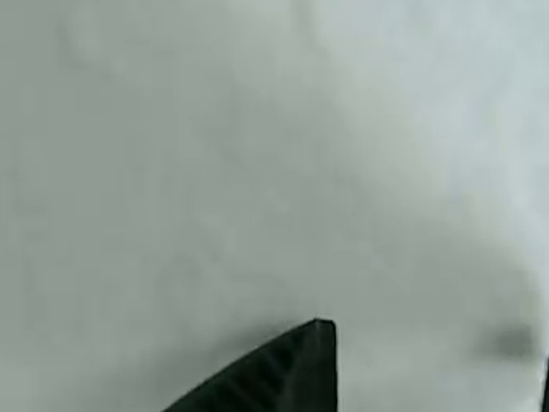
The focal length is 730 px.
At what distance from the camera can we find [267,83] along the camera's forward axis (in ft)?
0.407

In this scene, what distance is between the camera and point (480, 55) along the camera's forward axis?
0.121 meters

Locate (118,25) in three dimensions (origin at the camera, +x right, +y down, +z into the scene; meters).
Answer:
(-0.025, -0.029, 0.125)

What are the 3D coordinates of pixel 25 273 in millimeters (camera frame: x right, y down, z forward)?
(-42, 12, 130)

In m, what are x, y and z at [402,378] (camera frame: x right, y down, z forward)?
(0.023, 0.031, 0.126)

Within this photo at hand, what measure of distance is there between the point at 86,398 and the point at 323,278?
0.046 metres

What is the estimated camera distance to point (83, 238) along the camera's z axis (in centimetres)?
12.9

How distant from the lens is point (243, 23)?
0.405ft

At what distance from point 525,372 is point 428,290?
0.91 inches

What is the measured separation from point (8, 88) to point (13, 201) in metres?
0.018

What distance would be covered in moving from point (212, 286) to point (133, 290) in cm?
1.3

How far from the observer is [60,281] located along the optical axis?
0.130 m

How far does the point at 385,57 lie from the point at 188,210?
4.2 centimetres

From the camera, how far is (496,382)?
125 millimetres

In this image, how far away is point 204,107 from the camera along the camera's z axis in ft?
0.411

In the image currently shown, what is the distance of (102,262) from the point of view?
5.07 inches

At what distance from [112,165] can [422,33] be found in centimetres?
5.6

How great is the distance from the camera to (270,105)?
12.4cm
